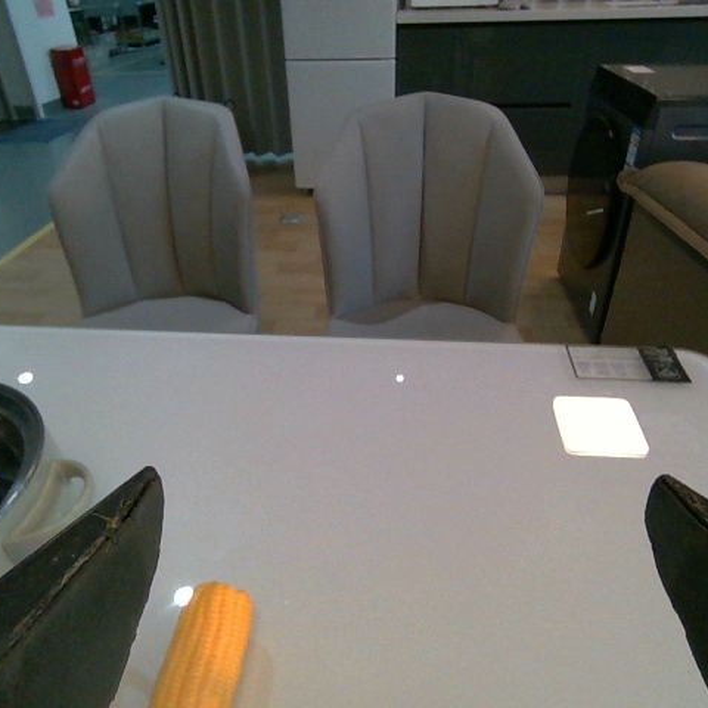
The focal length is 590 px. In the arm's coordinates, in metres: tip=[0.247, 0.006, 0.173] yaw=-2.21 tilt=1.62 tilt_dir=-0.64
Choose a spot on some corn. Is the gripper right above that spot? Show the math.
Corn: at (199, 674)
Spot straight below the gripper: below the picture
Error right in the picture ≈ -0.113 m
Error up in the picture ≈ 0.153 m
Picture right, in the arm's axes = (cos(yaw), sin(yaw)) = (cos(-2.21), sin(-2.21)) = (-0.597, -0.803)
Picture up, in the arm's axes = (-sin(yaw), cos(yaw)) = (0.803, -0.597)
Move = error right × picture right + error up × picture up = -0.113 × (-0.597, -0.803) + 0.153 × (0.803, -0.597) = (0.190, -0.001) m
Target = tip + move = (0.247, 0.006) + (0.190, -0.001) = (0.437, 0.005) m
Length of the move = √(0.190² + (-0.001)²) = 0.190 m
Lined up (within 0.02 m)? 0.190 ≥ 0.02, so no
